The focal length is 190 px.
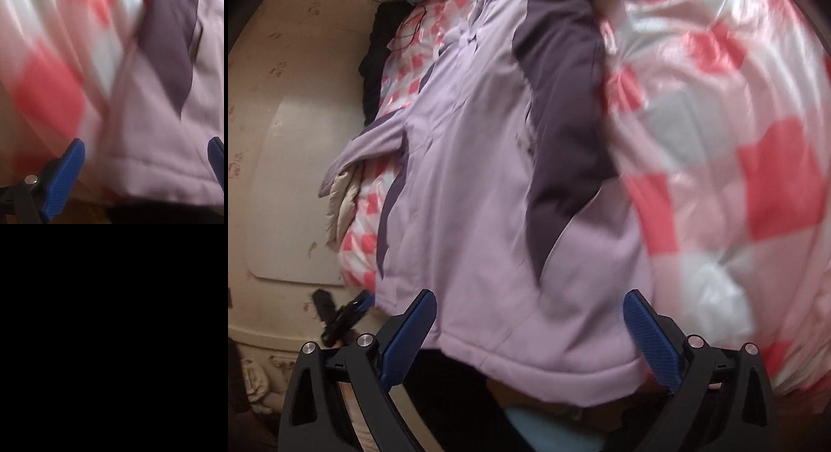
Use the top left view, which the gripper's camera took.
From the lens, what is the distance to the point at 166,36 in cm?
16.7

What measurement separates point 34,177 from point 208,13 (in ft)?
1.071

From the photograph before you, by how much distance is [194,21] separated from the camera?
0.231 meters

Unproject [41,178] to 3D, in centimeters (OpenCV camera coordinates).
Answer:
(-3.2, 3.0, 7.6)

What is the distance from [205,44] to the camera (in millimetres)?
220

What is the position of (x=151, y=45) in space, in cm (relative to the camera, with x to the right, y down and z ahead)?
(3.4, -5.9, 15.6)

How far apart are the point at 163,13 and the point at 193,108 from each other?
10.6 centimetres

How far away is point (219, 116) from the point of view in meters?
0.191

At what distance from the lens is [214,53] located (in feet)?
0.725

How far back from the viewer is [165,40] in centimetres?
16.5

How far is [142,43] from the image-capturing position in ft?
0.508

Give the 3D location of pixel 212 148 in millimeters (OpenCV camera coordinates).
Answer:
(55, 22, 94)

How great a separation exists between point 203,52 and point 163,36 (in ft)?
0.278

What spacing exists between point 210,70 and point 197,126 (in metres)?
0.081

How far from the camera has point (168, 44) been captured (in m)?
0.166

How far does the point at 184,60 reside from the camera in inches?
6.73
